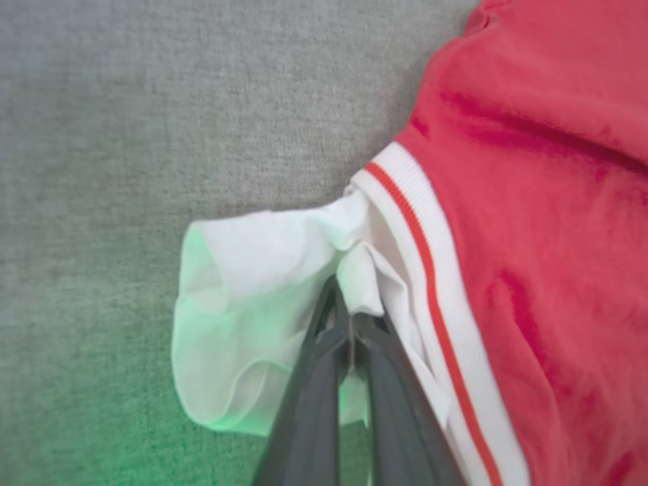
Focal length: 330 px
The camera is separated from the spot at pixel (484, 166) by 12.3 cm.
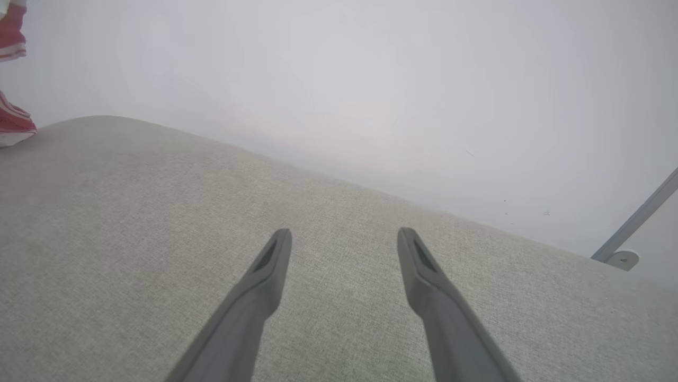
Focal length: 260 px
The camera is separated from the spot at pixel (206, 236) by 24.9 cm.
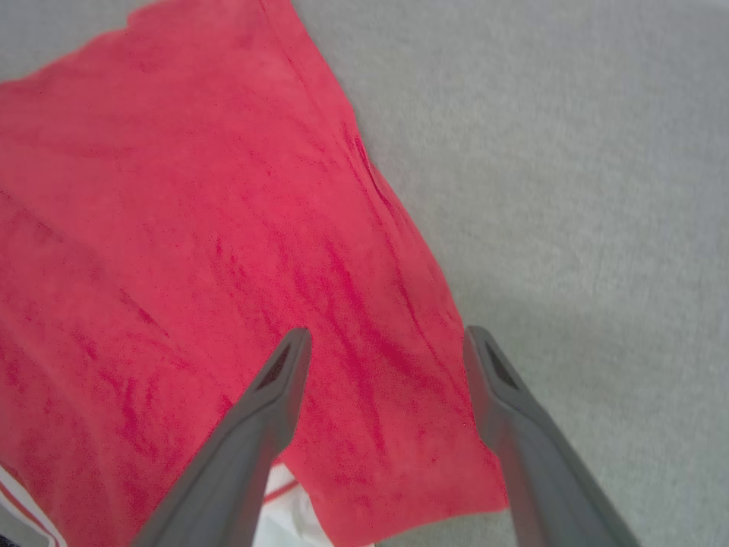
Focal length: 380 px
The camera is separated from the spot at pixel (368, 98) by 22.6 cm.
